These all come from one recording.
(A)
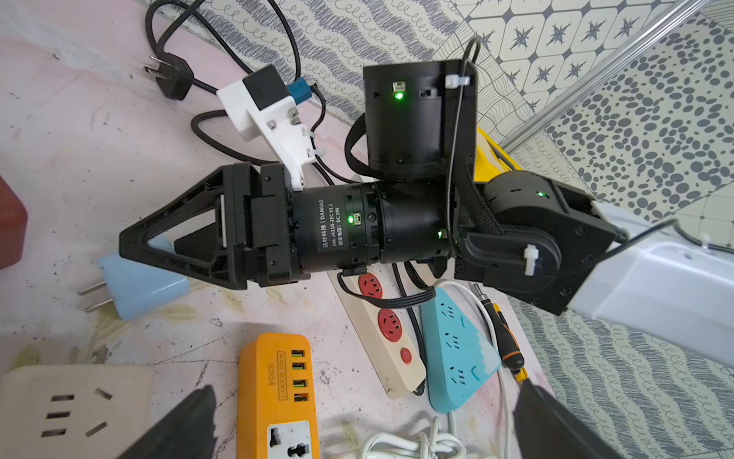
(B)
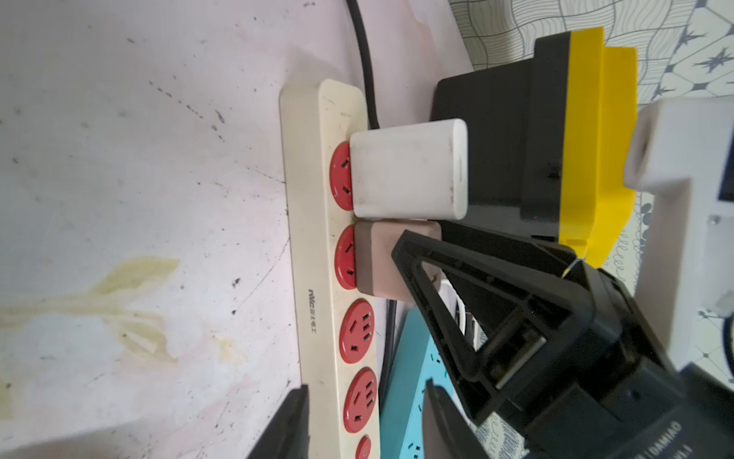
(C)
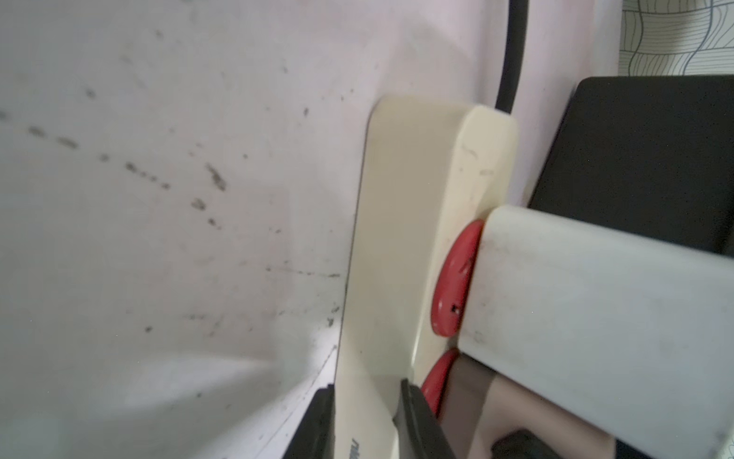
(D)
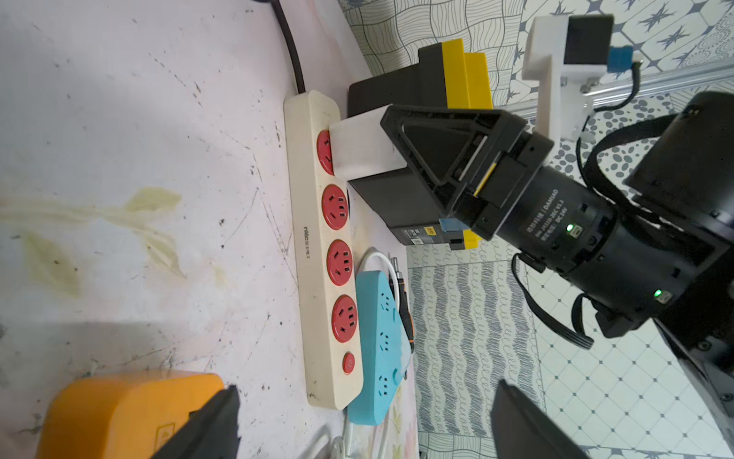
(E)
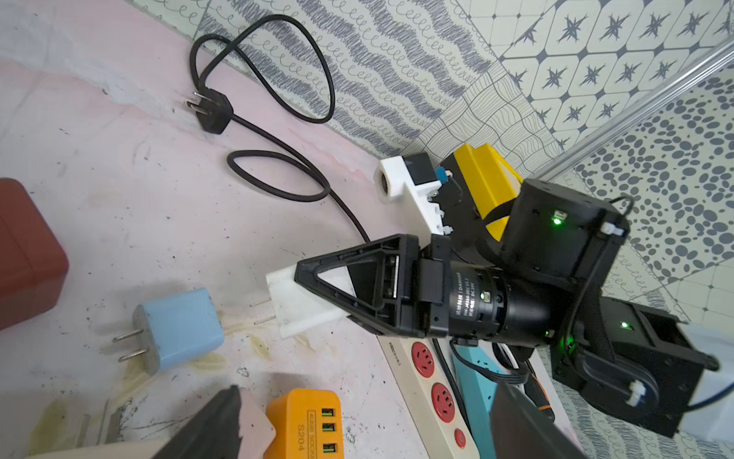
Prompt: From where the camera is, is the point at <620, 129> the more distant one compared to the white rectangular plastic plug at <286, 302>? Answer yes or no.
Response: Yes.

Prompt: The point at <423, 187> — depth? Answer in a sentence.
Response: The camera is separated from the point at <423, 187> by 26 cm.

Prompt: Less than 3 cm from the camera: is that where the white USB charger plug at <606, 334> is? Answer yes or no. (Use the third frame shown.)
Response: No.

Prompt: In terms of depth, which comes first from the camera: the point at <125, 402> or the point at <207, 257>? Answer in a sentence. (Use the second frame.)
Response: Of the two, the point at <125, 402> and the point at <207, 257>, the one nearest the camera is the point at <125, 402>.

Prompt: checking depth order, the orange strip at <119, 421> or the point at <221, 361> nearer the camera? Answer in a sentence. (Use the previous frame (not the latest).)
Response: Measured from the camera, the closer of the orange strip at <119, 421> and the point at <221, 361> is the orange strip at <119, 421>.

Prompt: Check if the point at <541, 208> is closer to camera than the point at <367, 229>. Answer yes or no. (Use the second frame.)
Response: No.

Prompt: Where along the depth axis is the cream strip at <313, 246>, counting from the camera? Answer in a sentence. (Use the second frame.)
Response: Relative to the camera, the cream strip at <313, 246> sits at a depth of 18 cm.

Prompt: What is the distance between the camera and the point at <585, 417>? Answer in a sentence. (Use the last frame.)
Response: From where the picture was taken, the point at <585, 417> is about 67 cm away.

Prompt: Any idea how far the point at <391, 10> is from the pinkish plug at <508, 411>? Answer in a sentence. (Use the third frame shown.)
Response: The 3D distance between the point at <391, 10> and the pinkish plug at <508, 411> comes to 11 cm.

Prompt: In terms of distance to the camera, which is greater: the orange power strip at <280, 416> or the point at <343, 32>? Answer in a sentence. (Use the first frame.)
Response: Of the orange power strip at <280, 416> and the point at <343, 32>, the one sitting further away is the point at <343, 32>.

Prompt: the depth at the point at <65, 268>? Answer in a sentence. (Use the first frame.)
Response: The point at <65, 268> lies at roughly 21 cm from the camera.

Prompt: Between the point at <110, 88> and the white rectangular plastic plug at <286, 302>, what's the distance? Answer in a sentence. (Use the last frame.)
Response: The distance separating the point at <110, 88> and the white rectangular plastic plug at <286, 302> is roughly 26 cm.

